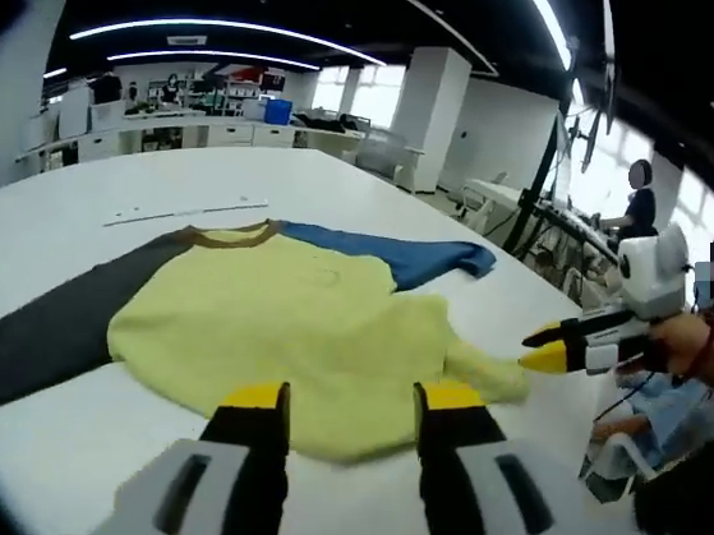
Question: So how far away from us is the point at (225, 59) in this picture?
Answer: ~171.6 inches

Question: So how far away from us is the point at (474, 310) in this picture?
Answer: ~12.8 inches

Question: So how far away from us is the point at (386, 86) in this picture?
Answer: ~186.9 inches

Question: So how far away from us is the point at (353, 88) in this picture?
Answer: ~210.9 inches

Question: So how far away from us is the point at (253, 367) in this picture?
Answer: ~7.0 inches

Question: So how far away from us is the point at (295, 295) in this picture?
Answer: ~10.2 inches

